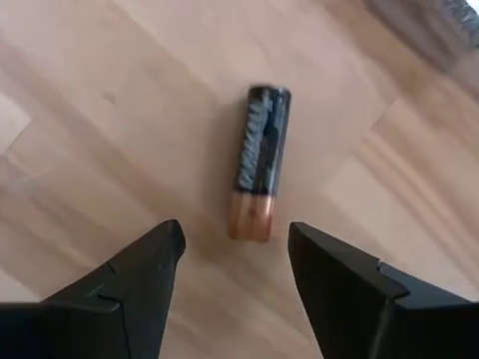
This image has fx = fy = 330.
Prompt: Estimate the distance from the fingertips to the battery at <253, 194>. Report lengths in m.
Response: I'd put it at 0.018 metres.

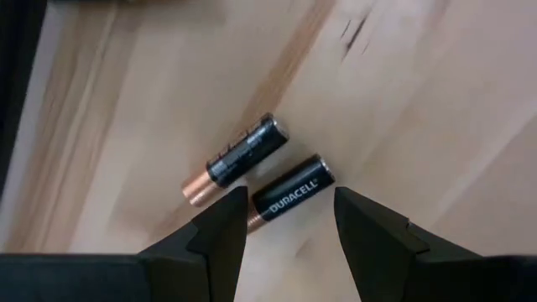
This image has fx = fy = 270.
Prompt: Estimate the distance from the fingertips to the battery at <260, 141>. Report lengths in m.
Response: I'd put it at 0.028 metres.

